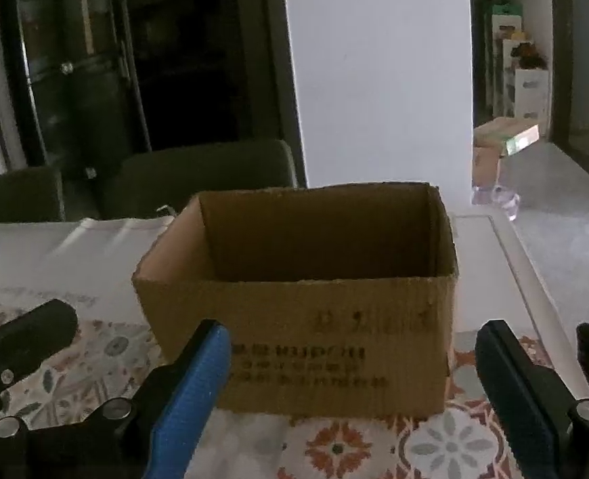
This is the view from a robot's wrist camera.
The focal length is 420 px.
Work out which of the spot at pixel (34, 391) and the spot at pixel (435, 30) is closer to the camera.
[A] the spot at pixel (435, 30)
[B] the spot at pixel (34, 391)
B
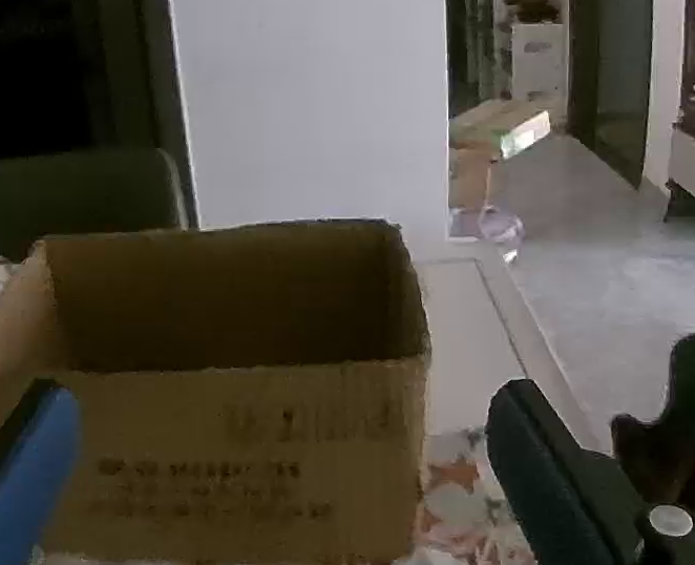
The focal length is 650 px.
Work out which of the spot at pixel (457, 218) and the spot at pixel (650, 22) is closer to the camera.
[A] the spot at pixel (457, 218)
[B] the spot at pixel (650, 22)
A
